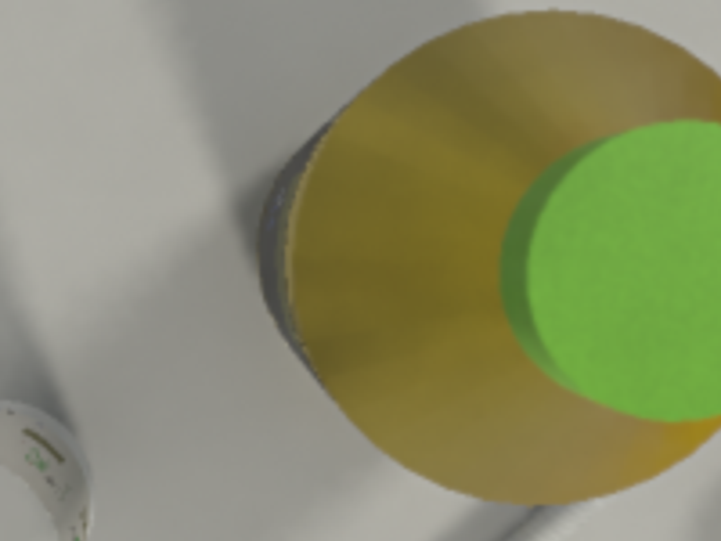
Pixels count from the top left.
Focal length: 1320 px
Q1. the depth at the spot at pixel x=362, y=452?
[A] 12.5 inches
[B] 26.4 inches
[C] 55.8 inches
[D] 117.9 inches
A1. [A] 12.5 inches

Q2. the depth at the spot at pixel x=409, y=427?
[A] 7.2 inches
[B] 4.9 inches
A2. [A] 7.2 inches

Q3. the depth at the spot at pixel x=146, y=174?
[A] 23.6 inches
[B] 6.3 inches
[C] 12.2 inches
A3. [C] 12.2 inches

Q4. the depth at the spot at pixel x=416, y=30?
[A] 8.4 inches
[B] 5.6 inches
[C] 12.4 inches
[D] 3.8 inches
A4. [C] 12.4 inches

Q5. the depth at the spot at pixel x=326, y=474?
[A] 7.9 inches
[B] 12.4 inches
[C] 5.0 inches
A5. [B] 12.4 inches

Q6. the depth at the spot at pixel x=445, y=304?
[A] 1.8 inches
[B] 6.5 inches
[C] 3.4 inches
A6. [B] 6.5 inches

